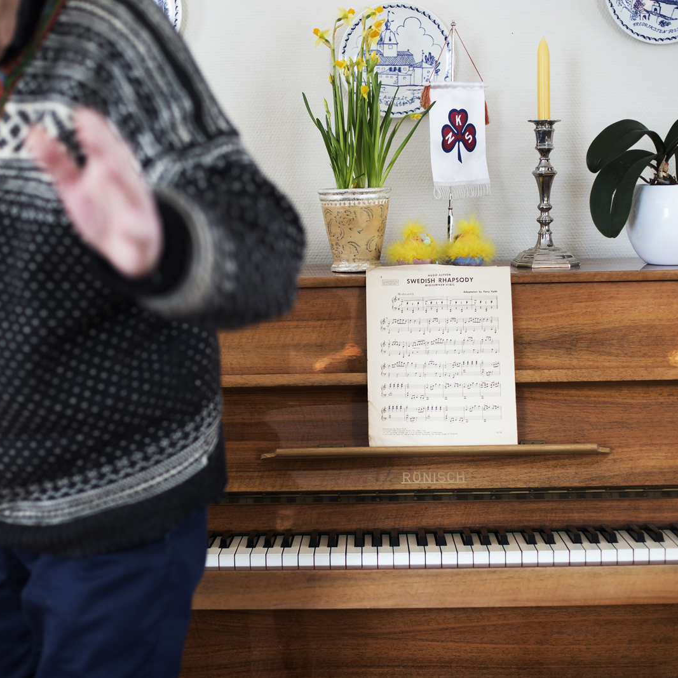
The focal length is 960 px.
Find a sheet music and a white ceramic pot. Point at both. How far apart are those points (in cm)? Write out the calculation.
Sheet music: pixel (440, 356), depth ≈ 155.6 cm
White ceramic pot: pixel (673, 223), depth ≈ 160.5 cm
Difference in the image plane ≈ 45.8 cm
Depth difference = 160.5 - 155.6 = 4.9 cm
Distance = √(difference in the image plane² + depth difference²) = √(45.8² + 4.9²) = 46.1 cm
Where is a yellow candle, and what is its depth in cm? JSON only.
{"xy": [543, 81], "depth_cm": 161.9}
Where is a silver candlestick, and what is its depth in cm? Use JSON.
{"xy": [544, 218], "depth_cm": 169.5}
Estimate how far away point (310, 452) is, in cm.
154.0
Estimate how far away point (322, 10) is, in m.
1.793
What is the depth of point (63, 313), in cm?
95.0
